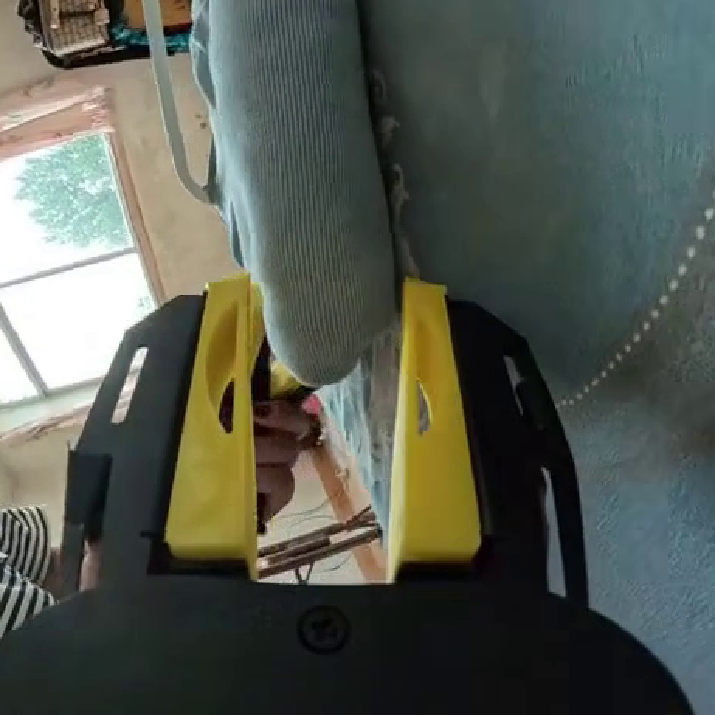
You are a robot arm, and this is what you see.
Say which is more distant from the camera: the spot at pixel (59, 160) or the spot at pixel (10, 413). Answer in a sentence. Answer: As for the spot at pixel (59, 160) and the spot at pixel (10, 413), the farther away is the spot at pixel (10, 413).
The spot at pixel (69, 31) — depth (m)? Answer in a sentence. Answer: The camera is separated from the spot at pixel (69, 31) by 1.65 meters.
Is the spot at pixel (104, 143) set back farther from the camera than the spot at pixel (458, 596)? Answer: yes
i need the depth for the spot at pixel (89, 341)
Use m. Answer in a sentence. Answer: Judging by eye, the spot at pixel (89, 341) is 4.45 meters from the camera.
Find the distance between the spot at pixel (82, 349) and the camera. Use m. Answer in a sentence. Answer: The spot at pixel (82, 349) sits 4.47 meters from the camera.
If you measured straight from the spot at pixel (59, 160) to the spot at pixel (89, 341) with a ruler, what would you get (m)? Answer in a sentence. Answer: In the real scene, the spot at pixel (59, 160) and the spot at pixel (89, 341) are separated by 2.17 meters, point to point.
